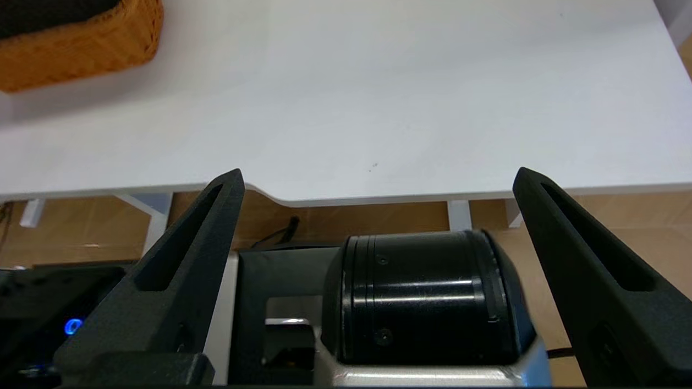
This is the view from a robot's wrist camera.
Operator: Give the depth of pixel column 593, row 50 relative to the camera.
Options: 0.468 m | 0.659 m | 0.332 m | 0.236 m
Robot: 0.332 m
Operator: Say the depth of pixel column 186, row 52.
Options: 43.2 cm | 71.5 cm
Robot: 43.2 cm
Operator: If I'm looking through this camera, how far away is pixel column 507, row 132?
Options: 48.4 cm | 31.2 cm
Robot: 31.2 cm
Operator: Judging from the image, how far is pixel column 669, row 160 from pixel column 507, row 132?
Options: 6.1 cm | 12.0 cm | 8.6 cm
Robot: 12.0 cm
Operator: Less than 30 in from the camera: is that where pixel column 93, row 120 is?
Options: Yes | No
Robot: Yes
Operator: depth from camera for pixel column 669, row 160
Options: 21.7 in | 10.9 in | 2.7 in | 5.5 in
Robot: 10.9 in
